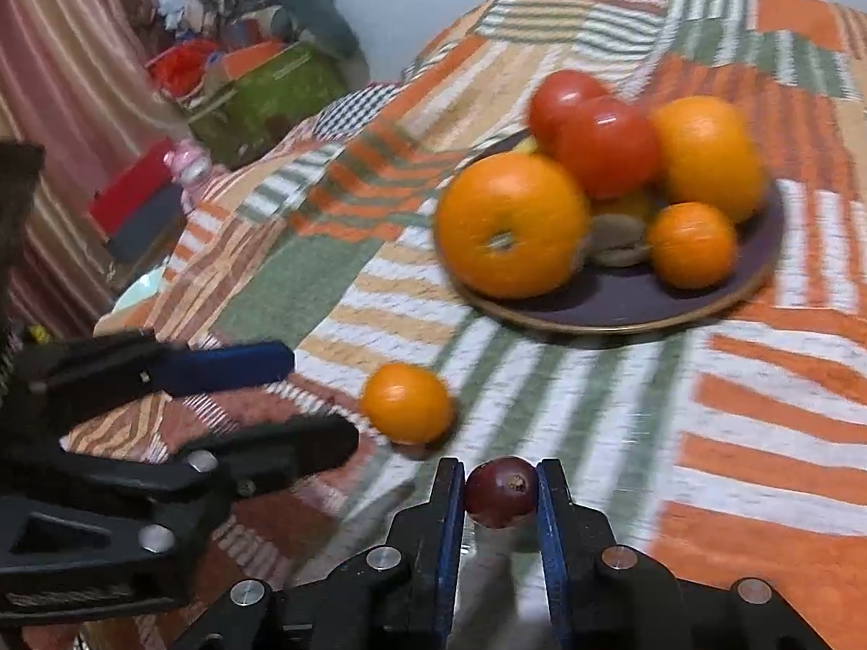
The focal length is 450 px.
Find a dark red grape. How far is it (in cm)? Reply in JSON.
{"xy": [501, 488], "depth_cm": 11.1}
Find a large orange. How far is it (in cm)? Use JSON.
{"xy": [513, 219], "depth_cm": 16.3}
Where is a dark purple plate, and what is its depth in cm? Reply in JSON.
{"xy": [624, 300], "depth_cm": 18.9}
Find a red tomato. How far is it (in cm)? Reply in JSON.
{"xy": [609, 147], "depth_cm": 15.4}
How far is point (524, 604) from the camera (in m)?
0.123
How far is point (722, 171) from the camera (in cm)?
15.9
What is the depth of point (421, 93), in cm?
33.8
